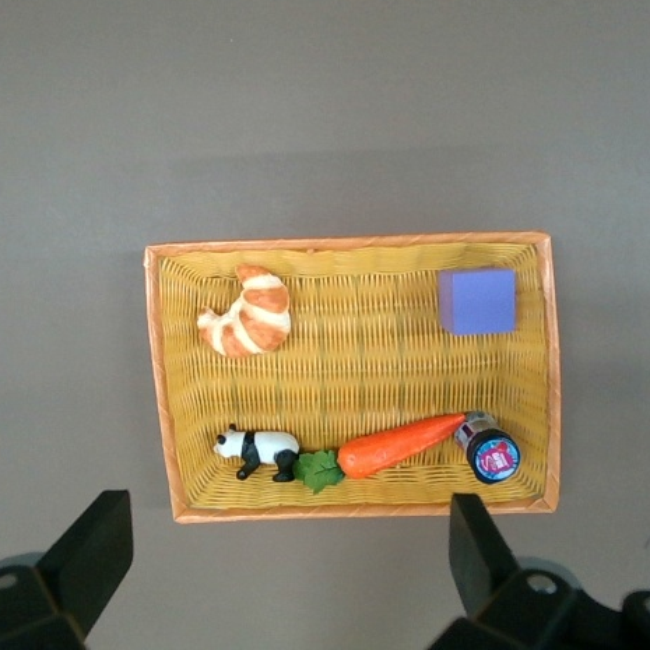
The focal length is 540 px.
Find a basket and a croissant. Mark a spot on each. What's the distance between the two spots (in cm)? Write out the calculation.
Basket: at (368, 362), depth: about 59.2 cm
Croissant: at (256, 325), depth: about 53.9 cm
Gap in the image plane: about 12.3 cm
Depth gap = 59.2 - 53.9 = 5.3 cm
Total distance = sqrt(gap in the image plane^2 + depth gap^2) = sqrt(12.3^2 + 5.3^2) = 13.4 cm
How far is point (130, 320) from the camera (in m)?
0.59
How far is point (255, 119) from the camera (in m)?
0.57
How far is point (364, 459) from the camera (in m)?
0.57
